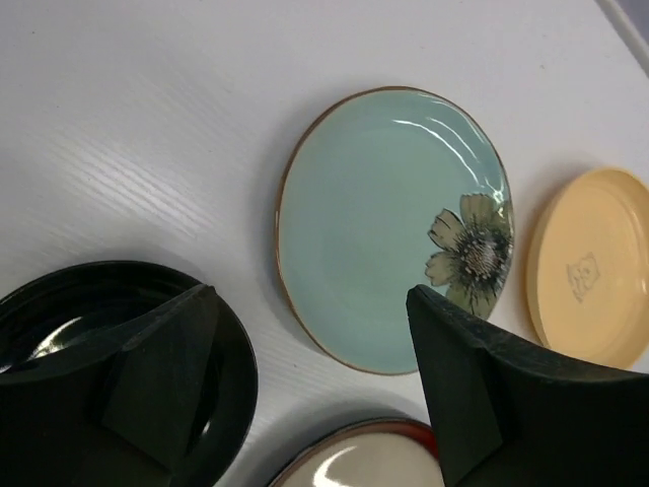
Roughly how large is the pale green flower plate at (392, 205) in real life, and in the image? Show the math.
Real size ≈ 20.2 cm
Edges: (394, 87), (394, 373)
Apparent size = 373 - 87 = 286 px
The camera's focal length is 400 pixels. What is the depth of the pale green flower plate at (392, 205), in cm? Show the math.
Depth = focal length · real size / apparent size = 400 · 20.2 / 286 = 28.3 cm
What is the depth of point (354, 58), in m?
0.279
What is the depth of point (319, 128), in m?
0.261
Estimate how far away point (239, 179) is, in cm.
24.8
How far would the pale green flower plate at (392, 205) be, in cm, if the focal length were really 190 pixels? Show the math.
Depth = focal length · real size / apparent size = 190 · 20.2 / 286 = 13.4 cm
